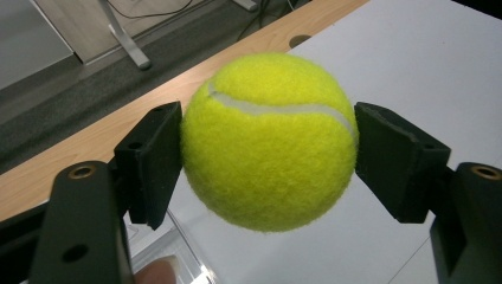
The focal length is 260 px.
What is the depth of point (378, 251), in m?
0.246
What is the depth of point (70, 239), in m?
0.051
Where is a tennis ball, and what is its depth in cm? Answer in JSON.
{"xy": [269, 127], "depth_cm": 6.4}
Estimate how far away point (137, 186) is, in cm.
7.3
